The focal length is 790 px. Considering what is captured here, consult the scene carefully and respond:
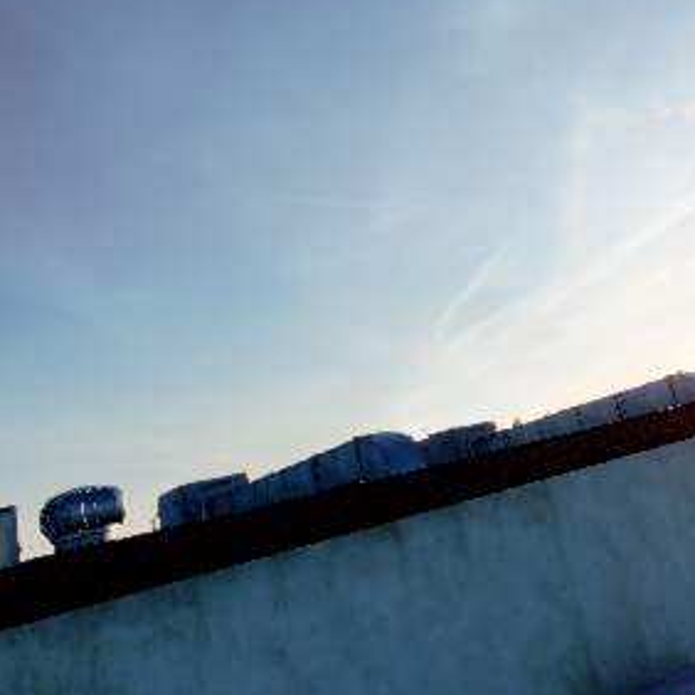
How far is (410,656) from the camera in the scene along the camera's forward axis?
197 inches

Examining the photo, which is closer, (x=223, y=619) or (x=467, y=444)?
(x=223, y=619)

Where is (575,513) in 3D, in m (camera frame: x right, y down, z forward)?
(1.69, 1.18, 5.80)

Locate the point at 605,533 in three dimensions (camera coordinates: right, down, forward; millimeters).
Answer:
(1925, 1339, 5864)

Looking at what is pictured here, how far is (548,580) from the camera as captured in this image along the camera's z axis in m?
5.55

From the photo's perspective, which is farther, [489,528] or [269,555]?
[489,528]

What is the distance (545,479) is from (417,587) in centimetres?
127

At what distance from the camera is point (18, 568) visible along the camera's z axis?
4217mm

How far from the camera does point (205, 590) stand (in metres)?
4.62

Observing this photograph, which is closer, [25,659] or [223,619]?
[25,659]

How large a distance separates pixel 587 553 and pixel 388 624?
1649 millimetres

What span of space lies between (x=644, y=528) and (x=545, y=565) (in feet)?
3.32

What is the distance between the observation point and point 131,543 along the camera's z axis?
14.6ft

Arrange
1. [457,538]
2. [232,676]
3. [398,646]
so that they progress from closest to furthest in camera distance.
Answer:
[232,676] → [398,646] → [457,538]

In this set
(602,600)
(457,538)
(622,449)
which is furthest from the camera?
(622,449)

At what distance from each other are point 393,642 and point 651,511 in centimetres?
239

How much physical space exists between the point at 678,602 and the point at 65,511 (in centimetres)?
462

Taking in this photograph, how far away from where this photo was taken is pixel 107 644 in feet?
14.4

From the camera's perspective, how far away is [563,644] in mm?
5473

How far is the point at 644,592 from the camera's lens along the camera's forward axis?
5876 mm

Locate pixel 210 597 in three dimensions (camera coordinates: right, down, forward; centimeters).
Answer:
(-66, 127, 463)

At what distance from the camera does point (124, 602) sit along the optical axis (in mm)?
4450

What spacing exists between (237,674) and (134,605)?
0.65 metres
